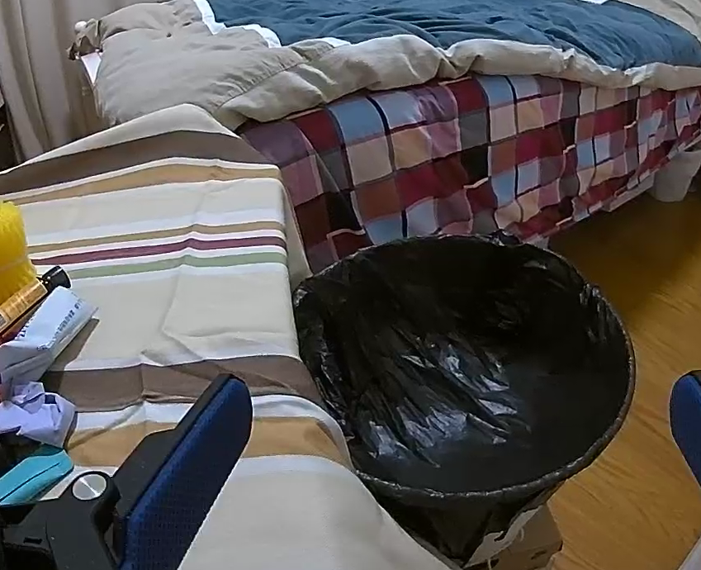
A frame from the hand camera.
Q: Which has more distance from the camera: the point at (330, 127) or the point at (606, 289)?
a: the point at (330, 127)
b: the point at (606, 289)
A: b
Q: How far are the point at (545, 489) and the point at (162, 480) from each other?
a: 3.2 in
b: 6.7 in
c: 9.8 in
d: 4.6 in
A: c
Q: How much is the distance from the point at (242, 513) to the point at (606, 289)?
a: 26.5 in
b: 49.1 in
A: b
